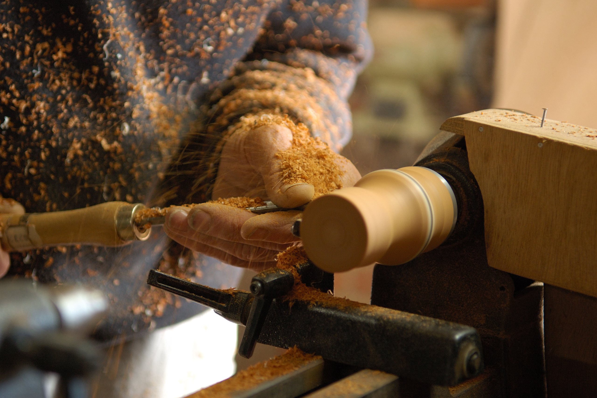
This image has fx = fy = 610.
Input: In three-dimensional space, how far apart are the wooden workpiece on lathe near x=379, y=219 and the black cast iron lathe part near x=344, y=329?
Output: about 76 mm
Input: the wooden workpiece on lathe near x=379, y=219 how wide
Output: about 56 mm
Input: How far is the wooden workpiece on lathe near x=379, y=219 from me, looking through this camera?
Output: about 351 mm
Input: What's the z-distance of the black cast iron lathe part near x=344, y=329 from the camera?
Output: about 379 mm
